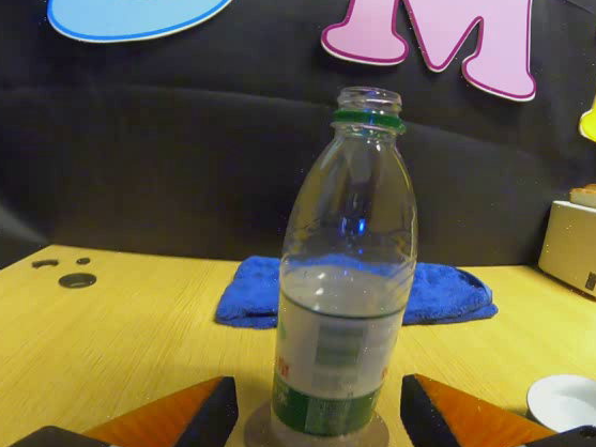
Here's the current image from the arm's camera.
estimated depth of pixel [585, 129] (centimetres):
46.6
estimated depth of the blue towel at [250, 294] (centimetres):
37.1
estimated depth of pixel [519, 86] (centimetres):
42.0
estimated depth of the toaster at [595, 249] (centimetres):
42.1
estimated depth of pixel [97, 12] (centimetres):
30.7
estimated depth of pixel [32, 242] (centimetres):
45.4
